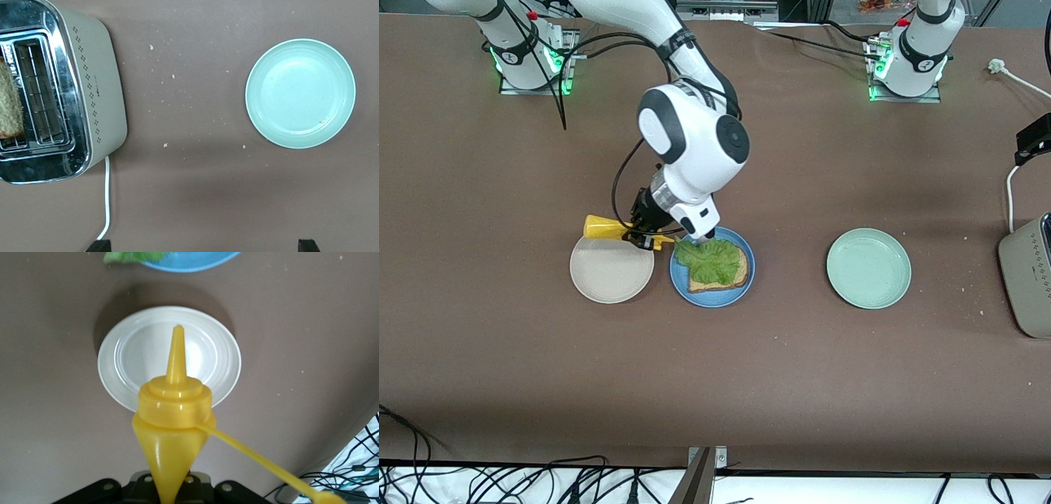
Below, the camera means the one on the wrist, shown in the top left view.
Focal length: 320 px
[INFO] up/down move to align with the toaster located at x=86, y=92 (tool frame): Up 8.6 centimeters
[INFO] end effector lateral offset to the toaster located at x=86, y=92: Left 18.2 centimeters
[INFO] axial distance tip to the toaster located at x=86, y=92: 27.4 centimeters
